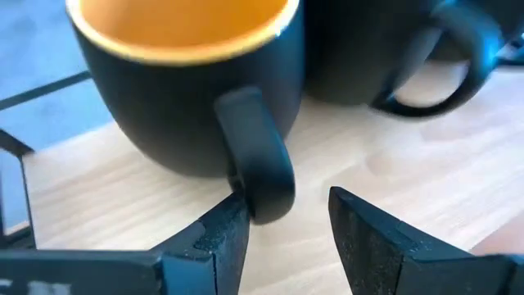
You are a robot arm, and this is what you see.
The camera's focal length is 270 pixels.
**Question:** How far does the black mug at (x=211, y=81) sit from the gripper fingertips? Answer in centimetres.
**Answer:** 5

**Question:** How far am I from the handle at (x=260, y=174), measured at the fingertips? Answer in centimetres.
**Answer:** 2

